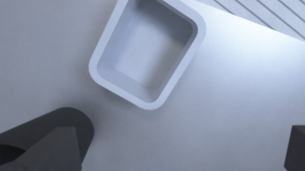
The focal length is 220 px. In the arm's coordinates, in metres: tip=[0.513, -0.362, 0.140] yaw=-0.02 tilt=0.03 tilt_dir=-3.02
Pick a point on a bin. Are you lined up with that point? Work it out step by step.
Bin: at (146, 45)
Going straight down, the gripper lands at: (177, 80)
Gap right in the image ≈ -0.033 m
Gap up in the image ≈ 0.038 m
Image right, in the arm's axes = (cos(yaw), sin(yaw)) = (cos(-0.02), sin(-0.02)) = (1.000, -0.020)
Image up, in the arm's axes = (-sin(yaw), cos(yaw)) = (0.020, 1.000)
Move = gap right × image right + gap up × image up = -0.033 × (1.000, -0.020) + 0.038 × (0.020, 1.000) = (-0.032, 0.039) m
New position = tip + move = (0.513, -0.362) + (-0.032, 0.039) = (0.481, -0.323) m
Distance to move = √((-0.032)² + 0.039²) = 0.050 m
Lined up (within 0.02 m)? 0.050 ≥ 0.02, so no
